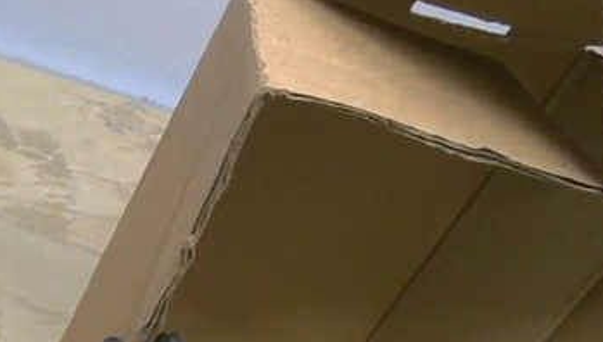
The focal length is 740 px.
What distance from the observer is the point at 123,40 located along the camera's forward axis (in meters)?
0.602

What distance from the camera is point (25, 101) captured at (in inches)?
20.03

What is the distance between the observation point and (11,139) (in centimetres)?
47.0

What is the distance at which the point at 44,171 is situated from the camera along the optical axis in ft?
1.526

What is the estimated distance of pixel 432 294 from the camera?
260 mm

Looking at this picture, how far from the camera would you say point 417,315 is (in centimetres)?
26.2

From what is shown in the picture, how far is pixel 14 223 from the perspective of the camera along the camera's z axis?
41.6 cm
